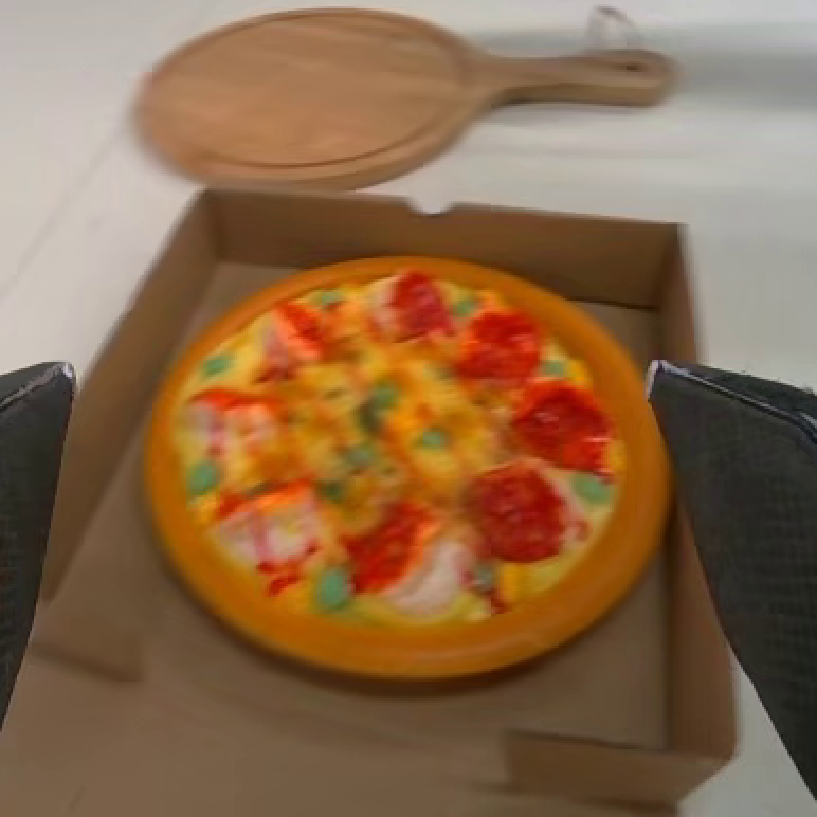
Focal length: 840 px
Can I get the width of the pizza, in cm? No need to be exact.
14
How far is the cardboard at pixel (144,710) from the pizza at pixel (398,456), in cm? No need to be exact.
11
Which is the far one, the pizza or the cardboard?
pizza
